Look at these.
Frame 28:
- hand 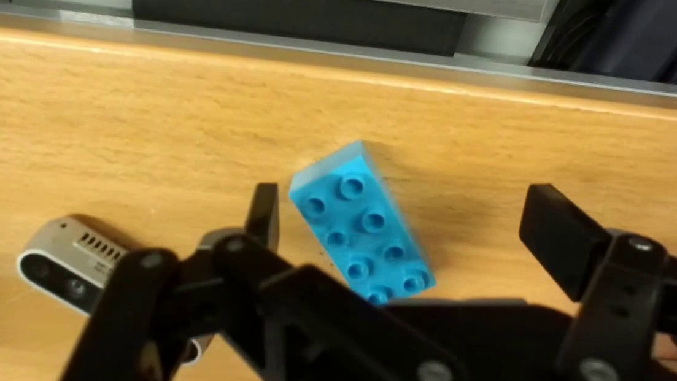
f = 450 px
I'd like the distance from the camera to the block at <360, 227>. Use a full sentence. The z-distance from the camera to the block at <360, 227> is 23.2 centimetres.
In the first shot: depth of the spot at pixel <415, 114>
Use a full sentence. The spot at pixel <415, 114> is at a depth of 22.7 centimetres.
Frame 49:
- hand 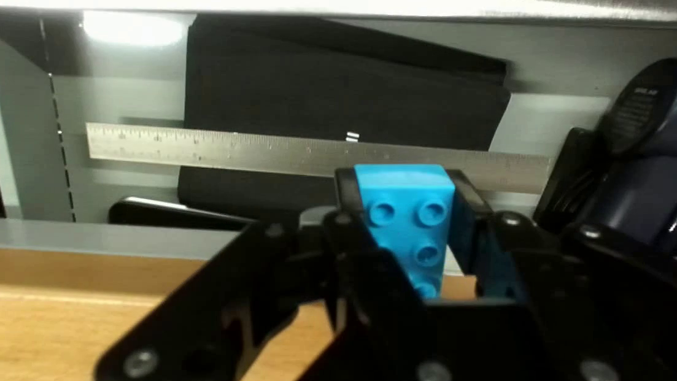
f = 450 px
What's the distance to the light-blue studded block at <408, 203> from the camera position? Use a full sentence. The light-blue studded block at <408, 203> lies at roughly 15.2 centimetres from the camera.
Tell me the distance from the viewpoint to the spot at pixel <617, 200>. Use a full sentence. The photo places the spot at pixel <617, 200> at a depth of 29.6 centimetres.
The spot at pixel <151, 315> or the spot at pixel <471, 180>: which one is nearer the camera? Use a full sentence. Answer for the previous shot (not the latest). Out of the spot at pixel <151, 315> and the spot at pixel <471, 180>, closest to the camera is the spot at pixel <151, 315>.
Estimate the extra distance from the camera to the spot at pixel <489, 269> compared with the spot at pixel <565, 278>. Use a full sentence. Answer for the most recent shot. The depth gap between the spot at pixel <565, 278> and the farther spot at pixel <489, 269> is 3.8 centimetres.
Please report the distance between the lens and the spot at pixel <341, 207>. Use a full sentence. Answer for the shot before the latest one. Relative to the camera, the spot at pixel <341, 207> sits at a depth of 22.8 centimetres.
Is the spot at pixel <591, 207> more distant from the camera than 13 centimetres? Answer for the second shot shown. Yes.
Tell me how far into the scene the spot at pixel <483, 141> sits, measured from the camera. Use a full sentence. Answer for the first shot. The photo places the spot at pixel <483, 141> at a depth of 23.4 centimetres.
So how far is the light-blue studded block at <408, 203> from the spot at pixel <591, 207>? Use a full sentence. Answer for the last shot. The distance from the light-blue studded block at <408, 203> to the spot at pixel <591, 207> is 21.5 centimetres.
